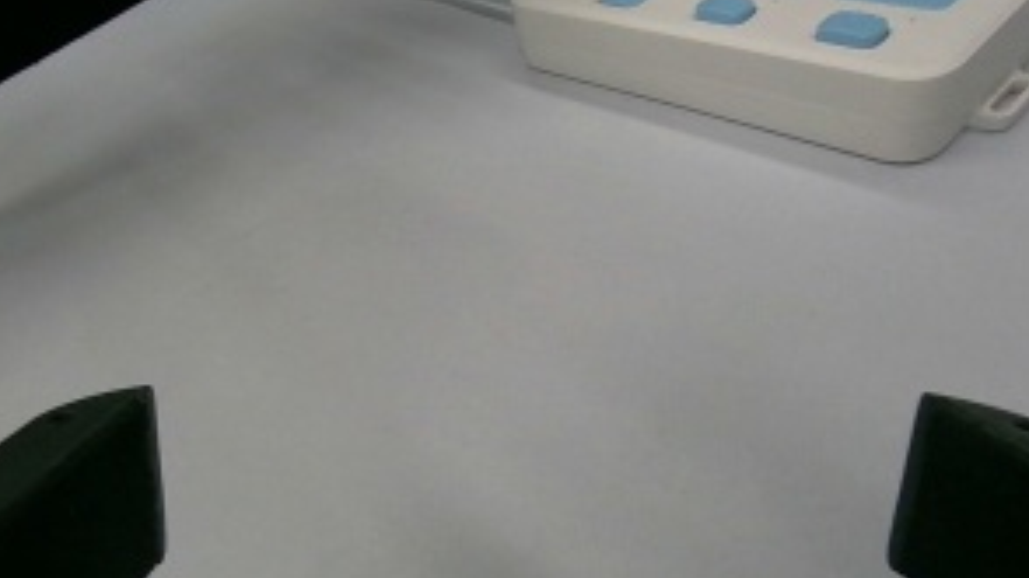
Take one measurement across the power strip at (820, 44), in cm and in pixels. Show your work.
Actual size ~ 16.4 cm
Endpoints: (521, 25), (1027, 58)
Size in pixels = sqrt((1027 - 521)**2 + (58 - 25)**2) = 507 px
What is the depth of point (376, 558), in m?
0.187
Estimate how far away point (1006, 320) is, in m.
0.175
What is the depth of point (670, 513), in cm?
17.1
